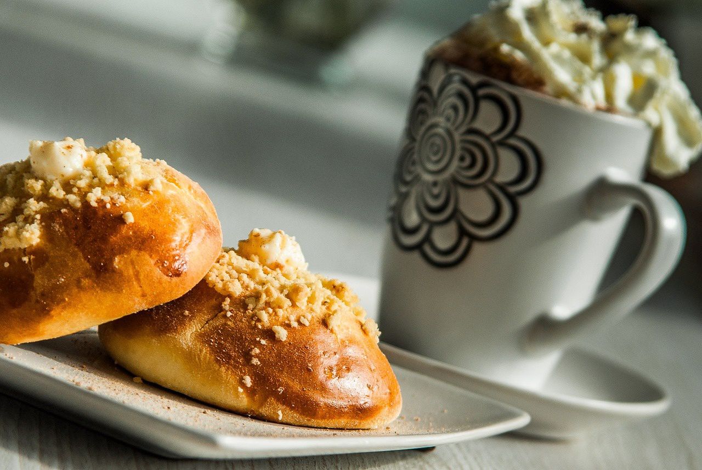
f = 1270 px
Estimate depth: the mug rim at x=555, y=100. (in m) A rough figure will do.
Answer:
It's roughly 0.46 metres from the lens.
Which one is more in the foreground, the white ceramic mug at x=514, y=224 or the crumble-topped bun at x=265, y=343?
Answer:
Should be the crumble-topped bun.
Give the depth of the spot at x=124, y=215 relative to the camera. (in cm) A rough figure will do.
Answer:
35 centimetres or so.
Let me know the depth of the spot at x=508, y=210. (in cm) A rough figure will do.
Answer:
I'd say 47 centimetres.
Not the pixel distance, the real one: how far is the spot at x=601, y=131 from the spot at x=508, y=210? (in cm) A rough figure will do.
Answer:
4 centimetres or so.
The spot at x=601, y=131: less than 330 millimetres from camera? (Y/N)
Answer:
N
